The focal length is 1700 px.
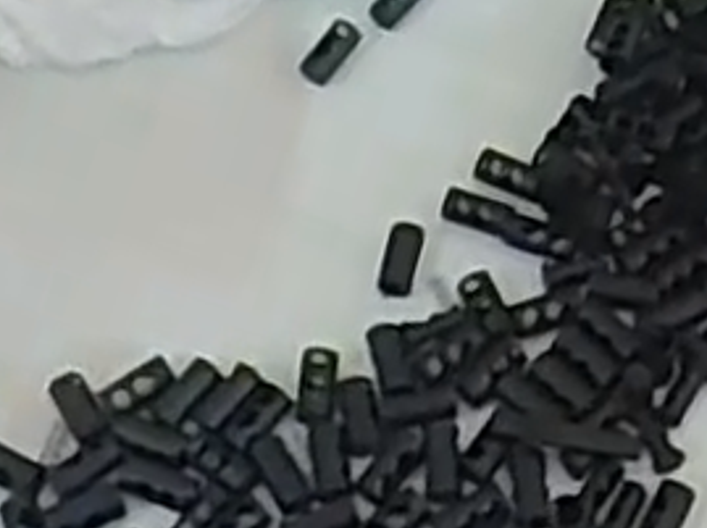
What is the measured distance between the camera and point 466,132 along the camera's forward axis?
45.2 centimetres

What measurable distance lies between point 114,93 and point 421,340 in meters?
0.119

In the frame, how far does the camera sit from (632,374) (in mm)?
404

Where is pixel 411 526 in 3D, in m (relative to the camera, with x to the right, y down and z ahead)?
(0.014, 0.061, 0.395)

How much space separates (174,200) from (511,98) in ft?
0.308

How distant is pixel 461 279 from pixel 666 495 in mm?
77

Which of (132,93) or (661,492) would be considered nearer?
(661,492)

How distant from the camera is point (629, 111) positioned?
443 millimetres

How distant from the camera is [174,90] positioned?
0.473 metres

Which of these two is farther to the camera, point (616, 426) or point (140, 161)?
point (140, 161)

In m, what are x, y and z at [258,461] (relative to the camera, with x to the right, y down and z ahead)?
(-0.022, 0.047, 0.408)

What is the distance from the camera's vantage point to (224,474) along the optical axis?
1.338ft

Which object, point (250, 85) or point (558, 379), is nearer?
point (558, 379)

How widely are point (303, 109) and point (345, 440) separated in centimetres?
10.3

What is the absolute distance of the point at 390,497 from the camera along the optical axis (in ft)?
1.311

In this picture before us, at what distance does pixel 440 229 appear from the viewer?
17.27 inches

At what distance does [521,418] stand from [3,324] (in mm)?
134

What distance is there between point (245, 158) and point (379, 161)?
0.037m

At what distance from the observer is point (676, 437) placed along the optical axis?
15.82 inches

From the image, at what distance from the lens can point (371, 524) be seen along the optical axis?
397mm

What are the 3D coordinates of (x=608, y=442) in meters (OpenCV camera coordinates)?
(0.060, 0.042, 0.400)
